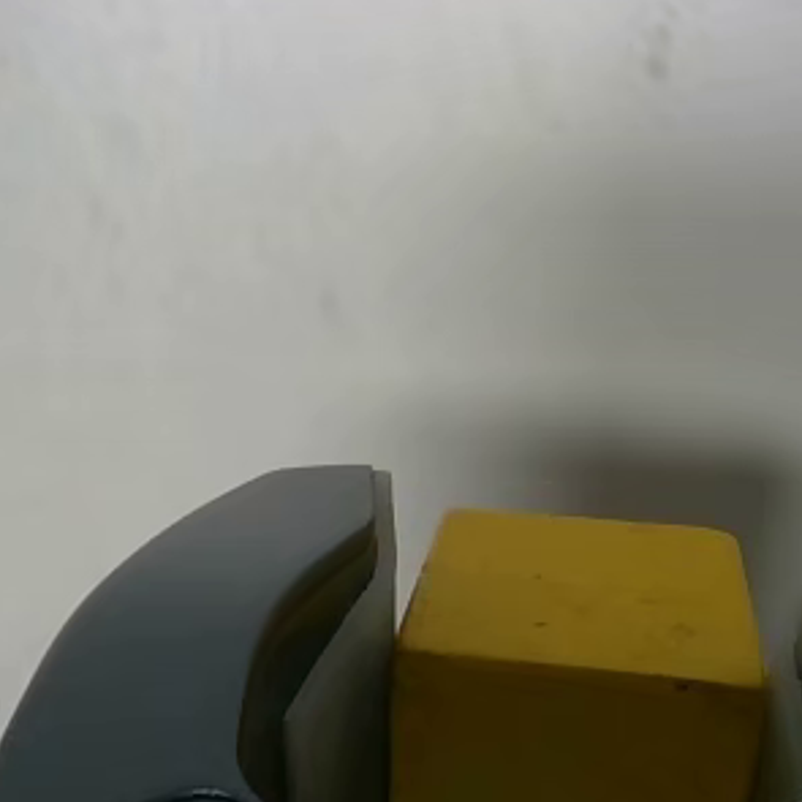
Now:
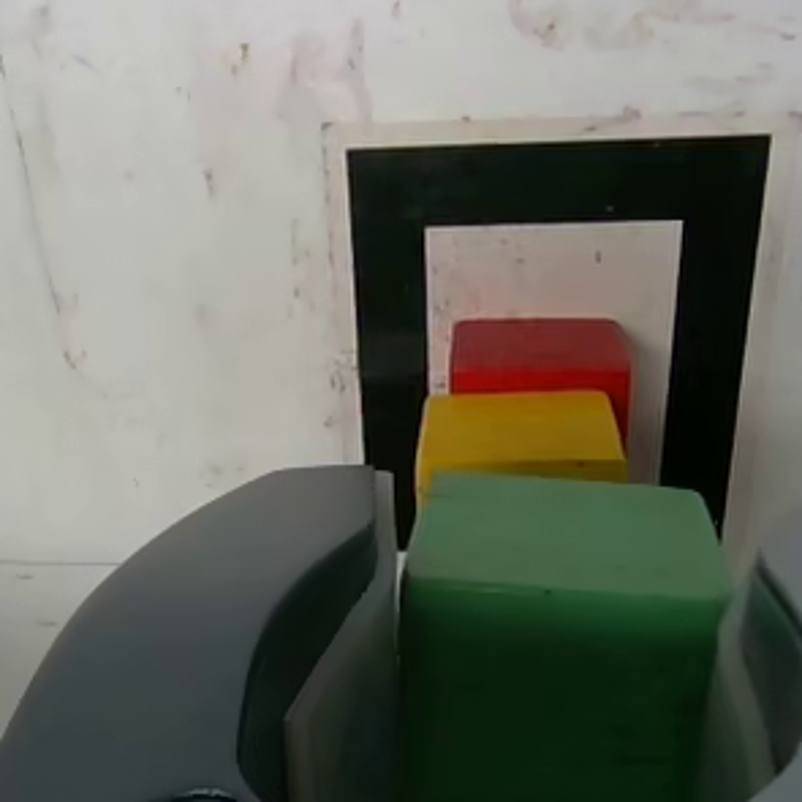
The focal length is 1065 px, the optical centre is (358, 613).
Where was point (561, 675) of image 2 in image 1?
moved
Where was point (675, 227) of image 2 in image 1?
out of view
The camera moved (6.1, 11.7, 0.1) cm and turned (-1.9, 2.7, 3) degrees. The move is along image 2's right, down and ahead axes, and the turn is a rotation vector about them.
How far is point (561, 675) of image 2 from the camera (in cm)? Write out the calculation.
Match in image 1: it moved, so can't triangulate
Estimated depth ≈ 11.8 cm
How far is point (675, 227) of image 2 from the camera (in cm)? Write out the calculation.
Match in image 1: out of view, so can't triangulate
Estimated depth ≈ 24.9 cm
